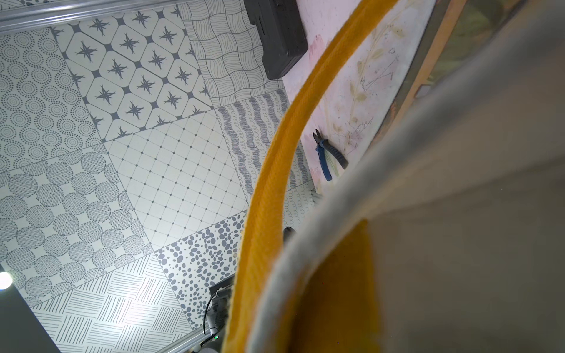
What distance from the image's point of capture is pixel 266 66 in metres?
0.610

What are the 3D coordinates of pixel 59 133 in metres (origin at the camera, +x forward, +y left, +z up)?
(0.551, 0.617, 0.101)

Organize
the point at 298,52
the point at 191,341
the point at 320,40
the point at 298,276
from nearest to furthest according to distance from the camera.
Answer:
the point at 298,276, the point at 320,40, the point at 298,52, the point at 191,341

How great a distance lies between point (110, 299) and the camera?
2.046 ft

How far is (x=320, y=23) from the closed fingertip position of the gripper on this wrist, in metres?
0.487

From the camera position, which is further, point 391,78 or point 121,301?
point 121,301

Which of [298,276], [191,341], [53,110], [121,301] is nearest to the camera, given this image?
[298,276]

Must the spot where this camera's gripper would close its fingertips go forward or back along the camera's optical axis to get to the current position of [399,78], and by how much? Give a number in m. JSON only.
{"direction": "forward", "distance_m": 0.213}

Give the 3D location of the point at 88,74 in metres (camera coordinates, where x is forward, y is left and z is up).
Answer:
(0.561, 0.544, 0.260)

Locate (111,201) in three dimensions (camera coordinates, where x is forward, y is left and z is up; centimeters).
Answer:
(60.3, 51.5, -8.3)

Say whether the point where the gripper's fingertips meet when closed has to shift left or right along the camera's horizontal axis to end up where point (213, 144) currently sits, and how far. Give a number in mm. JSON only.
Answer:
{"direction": "left", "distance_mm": 228}

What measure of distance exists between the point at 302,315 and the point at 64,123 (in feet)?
2.625

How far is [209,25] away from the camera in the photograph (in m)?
0.647

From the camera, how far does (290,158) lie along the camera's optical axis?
0.302 ft

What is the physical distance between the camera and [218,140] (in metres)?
0.683

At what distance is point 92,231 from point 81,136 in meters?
0.262

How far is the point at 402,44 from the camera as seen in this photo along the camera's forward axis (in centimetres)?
28.6

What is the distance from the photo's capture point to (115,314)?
63.2 centimetres

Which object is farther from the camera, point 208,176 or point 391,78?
point 208,176

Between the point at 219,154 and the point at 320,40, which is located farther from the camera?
the point at 219,154

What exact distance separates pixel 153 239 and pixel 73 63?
1.714 feet

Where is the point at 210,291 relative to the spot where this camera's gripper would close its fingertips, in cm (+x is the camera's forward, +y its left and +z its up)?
(43.9, 18.8, -24.9)

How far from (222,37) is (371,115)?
56.0 centimetres

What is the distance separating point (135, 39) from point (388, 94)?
70.9 cm

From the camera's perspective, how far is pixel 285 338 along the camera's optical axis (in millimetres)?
65

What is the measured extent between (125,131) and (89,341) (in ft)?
2.038

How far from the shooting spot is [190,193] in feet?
2.196
